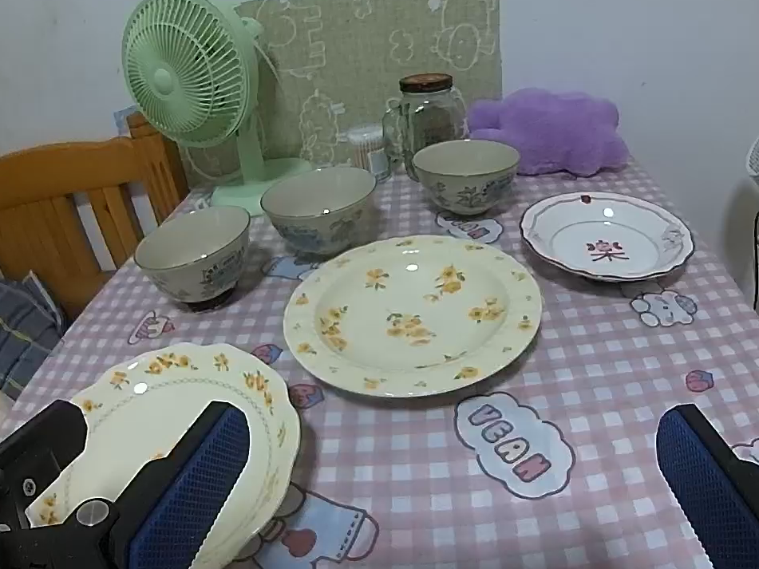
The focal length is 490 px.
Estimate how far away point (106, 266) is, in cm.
86.8
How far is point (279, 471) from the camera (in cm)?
25.9
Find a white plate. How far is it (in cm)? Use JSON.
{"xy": [608, 236], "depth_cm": 51.2}
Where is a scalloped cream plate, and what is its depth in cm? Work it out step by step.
Position in the image: (417, 316)
Edges: (284, 330), (541, 302)
Apparent size = √((541 − 284)² + (330 − 302)²) = 259 px
True size ≈ 20.2 cm
Depth = focal length × true size ÷ apparent size = 490 × 20.2 ÷ 259 = 38.2 cm
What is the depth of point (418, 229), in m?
0.56
